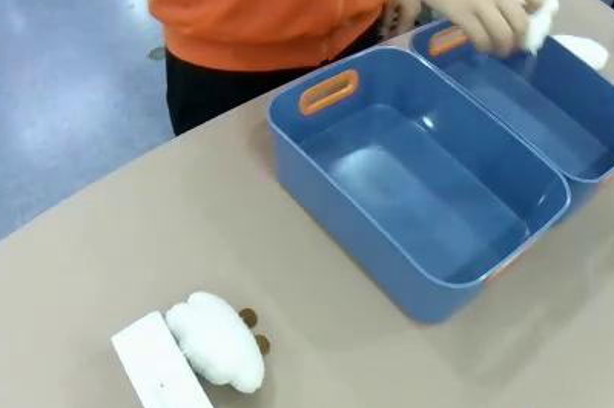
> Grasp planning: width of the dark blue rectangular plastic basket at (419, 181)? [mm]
It measures about 288mm.
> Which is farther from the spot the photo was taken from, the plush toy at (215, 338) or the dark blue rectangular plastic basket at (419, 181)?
The dark blue rectangular plastic basket is farther.
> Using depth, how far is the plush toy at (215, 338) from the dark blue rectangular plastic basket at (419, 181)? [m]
I get 0.296m.
